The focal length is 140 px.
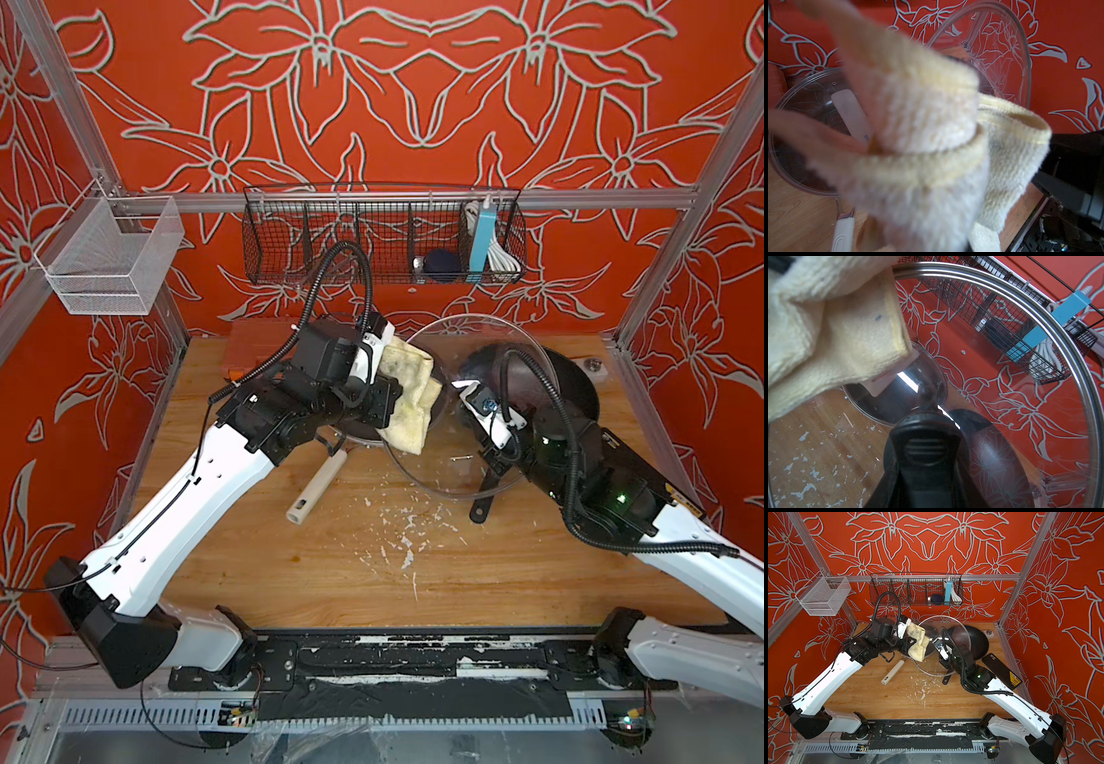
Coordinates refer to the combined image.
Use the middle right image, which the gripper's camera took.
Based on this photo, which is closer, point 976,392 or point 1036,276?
point 1036,276

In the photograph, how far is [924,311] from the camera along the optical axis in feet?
1.95

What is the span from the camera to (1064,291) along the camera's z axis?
1.222ft

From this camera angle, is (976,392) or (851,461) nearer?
(851,461)

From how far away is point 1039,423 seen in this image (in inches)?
22.15

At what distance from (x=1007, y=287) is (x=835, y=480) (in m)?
0.40

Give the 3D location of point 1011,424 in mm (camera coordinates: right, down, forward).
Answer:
(316, 164, 619)

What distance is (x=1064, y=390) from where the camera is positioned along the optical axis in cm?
48.8

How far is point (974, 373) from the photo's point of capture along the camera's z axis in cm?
60.9

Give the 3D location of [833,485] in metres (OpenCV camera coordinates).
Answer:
(-0.203, 0.191, 0.269)

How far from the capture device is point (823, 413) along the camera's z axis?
0.33 m

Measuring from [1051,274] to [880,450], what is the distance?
59.1 centimetres

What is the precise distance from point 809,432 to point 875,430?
13.9 cm

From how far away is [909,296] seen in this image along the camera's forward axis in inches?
23.40

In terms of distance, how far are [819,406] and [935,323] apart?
48.3 centimetres

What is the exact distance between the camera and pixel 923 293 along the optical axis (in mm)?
562

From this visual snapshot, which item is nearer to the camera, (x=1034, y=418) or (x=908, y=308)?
(x=1034, y=418)
